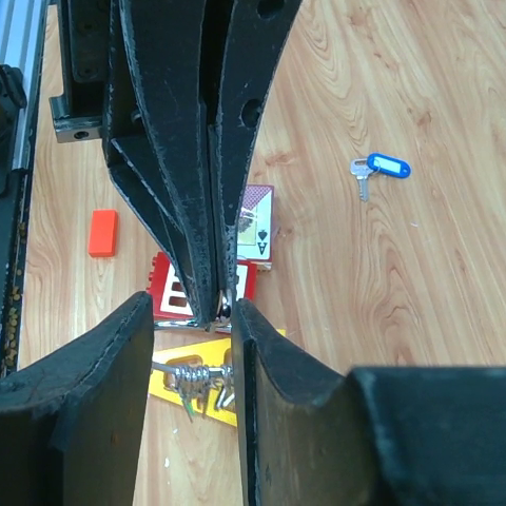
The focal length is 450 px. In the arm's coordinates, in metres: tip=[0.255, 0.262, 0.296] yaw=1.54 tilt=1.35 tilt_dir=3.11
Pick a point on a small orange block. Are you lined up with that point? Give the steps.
Small orange block: pixel (103, 224)
Where the gripper would land, going straight down: (207, 414)
Offset right in the image ≈ -0.111 m
Offset up in the image ≈ 0.190 m
Image right, in the arm's axes = (cos(yaw), sin(yaw)) = (cos(1.54), sin(1.54)) = (0.031, 1.000)
Image up, in the arm's axes = (-sin(yaw), cos(yaw)) = (-1.000, 0.031)
Move = offset right · image right + offset up · image up = -0.111 · (0.031, 1.000) + 0.190 · (-1.000, 0.031) = (-0.193, -0.105) m
Goal = tip + move = (0.255, 0.262) + (-0.193, -0.105) = (0.062, 0.157) m
Distance to move = √((-0.193)² + (-0.105)²) = 0.220 m
Lined up (within 0.02 m)? 0.220 ≥ 0.02, so no
